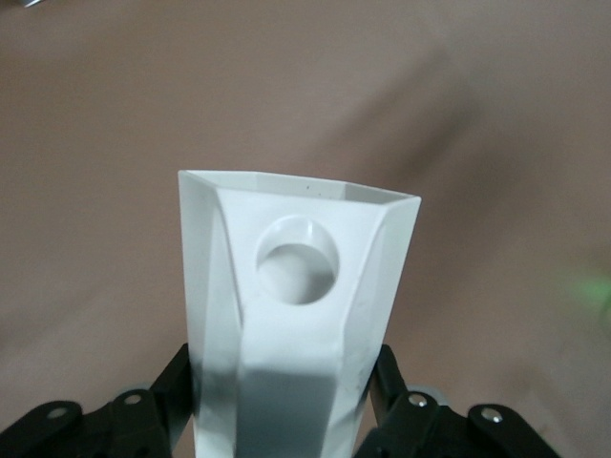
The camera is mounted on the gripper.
What's farther from the viewpoint: point 191,434 or the cup at 297,323?
1) point 191,434
2) the cup at 297,323
1)

What distance separates point 252,283 from the camera?
1) 0.162m
2) 0.102m
2)

In terms of depth, which comes first from the camera: point 281,266 or point 92,176?
1) point 92,176
2) point 281,266
2)

